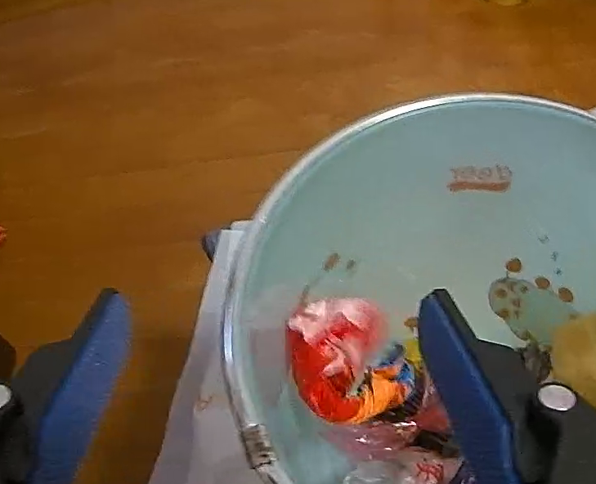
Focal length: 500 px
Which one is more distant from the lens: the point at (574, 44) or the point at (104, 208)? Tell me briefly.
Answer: That would be the point at (574, 44).
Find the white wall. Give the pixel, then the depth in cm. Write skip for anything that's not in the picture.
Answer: skip
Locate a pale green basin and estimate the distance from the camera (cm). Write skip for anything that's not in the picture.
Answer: (583, 205), 24.5 cm
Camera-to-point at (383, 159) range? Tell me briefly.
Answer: It's about 23.4 cm away.
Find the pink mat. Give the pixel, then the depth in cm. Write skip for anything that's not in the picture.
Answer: skip
